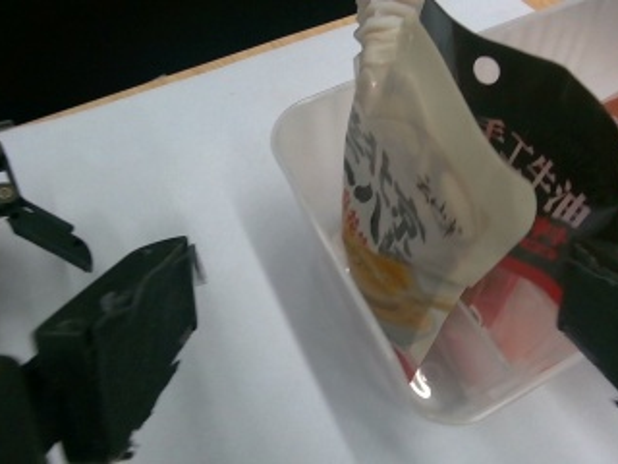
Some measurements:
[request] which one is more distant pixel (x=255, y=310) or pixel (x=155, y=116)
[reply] Pixel (x=155, y=116)
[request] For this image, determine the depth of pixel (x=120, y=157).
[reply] 31.5 centimeters
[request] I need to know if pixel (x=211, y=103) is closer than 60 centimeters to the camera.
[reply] Yep
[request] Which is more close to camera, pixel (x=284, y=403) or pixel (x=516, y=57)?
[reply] Pixel (x=516, y=57)
